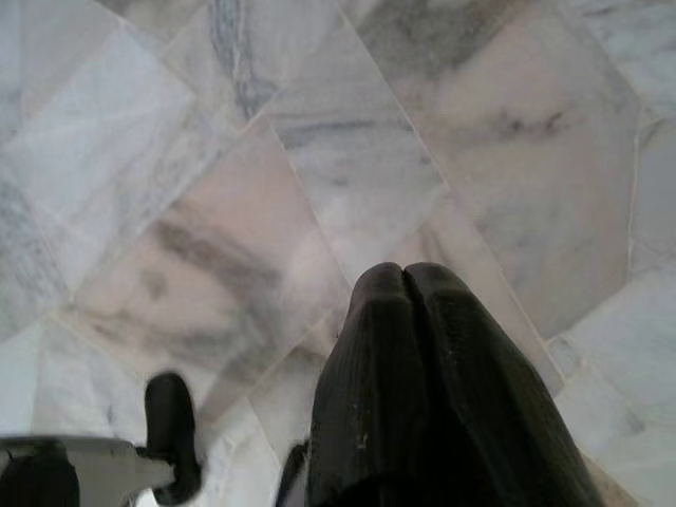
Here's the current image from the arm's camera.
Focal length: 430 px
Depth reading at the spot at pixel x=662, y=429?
23.6 inches
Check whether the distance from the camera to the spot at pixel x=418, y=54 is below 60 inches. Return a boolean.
true
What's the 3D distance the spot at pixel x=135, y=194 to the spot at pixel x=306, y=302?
13.6 inches
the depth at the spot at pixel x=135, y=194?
28.2 inches
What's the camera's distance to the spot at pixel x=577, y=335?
24.6 inches
